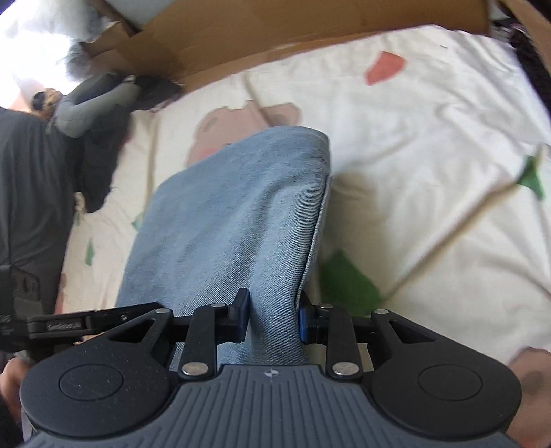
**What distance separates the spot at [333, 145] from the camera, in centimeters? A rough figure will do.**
26 cm

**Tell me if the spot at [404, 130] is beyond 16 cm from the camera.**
Yes

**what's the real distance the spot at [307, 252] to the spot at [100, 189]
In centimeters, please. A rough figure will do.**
58 cm

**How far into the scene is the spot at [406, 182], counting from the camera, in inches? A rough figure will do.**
8 in

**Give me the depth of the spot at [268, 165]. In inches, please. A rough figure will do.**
7 in

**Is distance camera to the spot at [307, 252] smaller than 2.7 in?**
No

